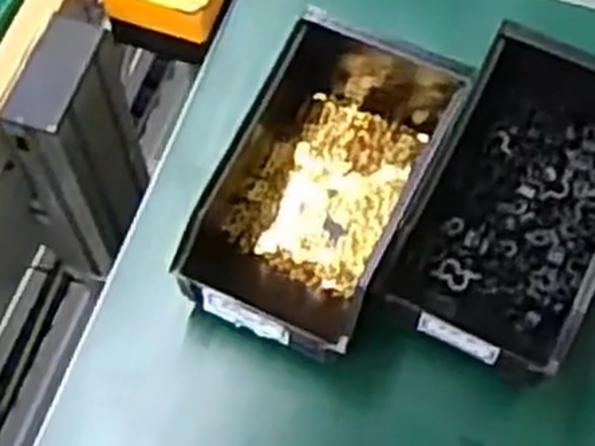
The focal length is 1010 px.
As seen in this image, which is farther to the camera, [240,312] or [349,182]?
[349,182]

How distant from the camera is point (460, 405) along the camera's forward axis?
54.4 cm

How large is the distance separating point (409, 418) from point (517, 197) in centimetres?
14.2

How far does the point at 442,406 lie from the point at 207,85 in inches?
9.72

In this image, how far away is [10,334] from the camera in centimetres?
89.7

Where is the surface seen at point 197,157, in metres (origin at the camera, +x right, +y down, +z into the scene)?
(-0.060, -0.040, 0.604)

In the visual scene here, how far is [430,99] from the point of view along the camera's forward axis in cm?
59.5

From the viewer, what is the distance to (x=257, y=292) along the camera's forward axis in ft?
1.891

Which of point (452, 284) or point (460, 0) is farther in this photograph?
point (460, 0)

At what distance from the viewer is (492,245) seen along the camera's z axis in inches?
22.47

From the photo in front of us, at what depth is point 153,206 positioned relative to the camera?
590 millimetres

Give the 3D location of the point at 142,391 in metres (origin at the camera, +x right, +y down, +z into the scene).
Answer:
(-0.085, 0.093, 0.554)

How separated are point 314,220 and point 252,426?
125mm

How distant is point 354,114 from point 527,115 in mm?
102

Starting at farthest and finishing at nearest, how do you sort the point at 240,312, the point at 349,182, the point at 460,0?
the point at 460,0 > the point at 349,182 > the point at 240,312

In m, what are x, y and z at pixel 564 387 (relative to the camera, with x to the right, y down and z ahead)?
(0.142, 0.088, 0.547)

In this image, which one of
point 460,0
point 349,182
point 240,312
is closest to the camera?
point 240,312

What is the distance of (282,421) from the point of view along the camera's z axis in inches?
21.55

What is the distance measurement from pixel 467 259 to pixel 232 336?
13.7 centimetres

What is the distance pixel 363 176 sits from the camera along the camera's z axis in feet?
1.970

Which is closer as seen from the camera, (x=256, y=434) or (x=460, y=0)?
(x=256, y=434)

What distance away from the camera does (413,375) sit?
549 millimetres

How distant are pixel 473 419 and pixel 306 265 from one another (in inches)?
4.90
